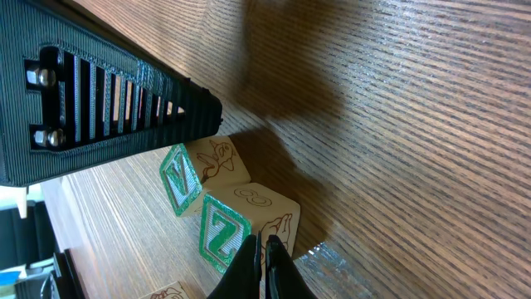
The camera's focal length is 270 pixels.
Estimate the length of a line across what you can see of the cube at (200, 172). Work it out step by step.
Real size ≈ 4.0 cm
Endpoints: (166, 189), (237, 155)
Size in the image = √((237 − 166)² + (189 − 155)²) = 79 px
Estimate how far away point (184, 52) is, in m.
0.170
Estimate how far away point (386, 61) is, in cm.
9.1
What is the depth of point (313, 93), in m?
0.110
